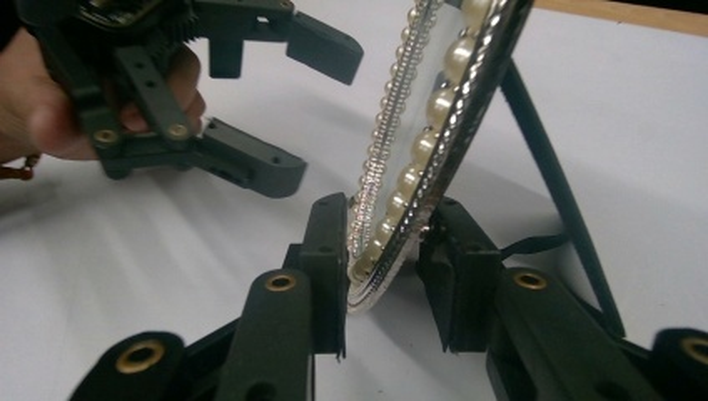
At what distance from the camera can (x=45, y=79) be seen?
14.6 cm

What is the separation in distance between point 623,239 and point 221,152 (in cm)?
18.3

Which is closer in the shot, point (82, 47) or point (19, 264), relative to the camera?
point (82, 47)

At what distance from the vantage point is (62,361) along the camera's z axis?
163mm

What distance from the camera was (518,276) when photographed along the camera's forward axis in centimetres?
7.2

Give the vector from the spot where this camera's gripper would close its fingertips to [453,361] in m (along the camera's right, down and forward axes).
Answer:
(0.030, 0.057, 0.030)

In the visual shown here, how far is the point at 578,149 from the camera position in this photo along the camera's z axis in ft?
0.703

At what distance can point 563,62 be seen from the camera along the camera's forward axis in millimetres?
282

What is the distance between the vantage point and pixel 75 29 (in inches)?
5.44

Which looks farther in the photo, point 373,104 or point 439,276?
point 373,104

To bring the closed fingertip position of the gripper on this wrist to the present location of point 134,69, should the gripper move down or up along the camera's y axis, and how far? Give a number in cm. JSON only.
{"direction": "up", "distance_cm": 5.6}

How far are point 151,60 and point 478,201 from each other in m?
0.166

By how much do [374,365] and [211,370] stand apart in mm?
95

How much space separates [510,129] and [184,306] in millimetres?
216

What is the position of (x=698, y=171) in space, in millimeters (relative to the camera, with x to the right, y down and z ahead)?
(184, -15, 192)

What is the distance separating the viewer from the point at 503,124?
0.782ft

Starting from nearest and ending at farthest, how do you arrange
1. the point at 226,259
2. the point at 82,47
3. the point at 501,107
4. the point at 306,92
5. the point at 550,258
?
1. the point at 82,47
2. the point at 550,258
3. the point at 226,259
4. the point at 501,107
5. the point at 306,92

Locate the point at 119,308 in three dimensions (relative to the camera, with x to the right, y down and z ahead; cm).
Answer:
(-11.6, 5.4, 17.9)

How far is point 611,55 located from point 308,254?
1.043 feet

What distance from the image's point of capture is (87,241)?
213mm

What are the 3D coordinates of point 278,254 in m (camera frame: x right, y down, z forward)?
(-0.039, 0.028, 0.189)

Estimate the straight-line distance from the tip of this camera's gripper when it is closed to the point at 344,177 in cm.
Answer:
11.3

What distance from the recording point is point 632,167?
0.199 metres

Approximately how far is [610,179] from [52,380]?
0.288m

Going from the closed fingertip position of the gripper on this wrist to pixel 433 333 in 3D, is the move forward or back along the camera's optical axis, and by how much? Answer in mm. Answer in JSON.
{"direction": "forward", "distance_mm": 38}

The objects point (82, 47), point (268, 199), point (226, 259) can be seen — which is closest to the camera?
point (82, 47)
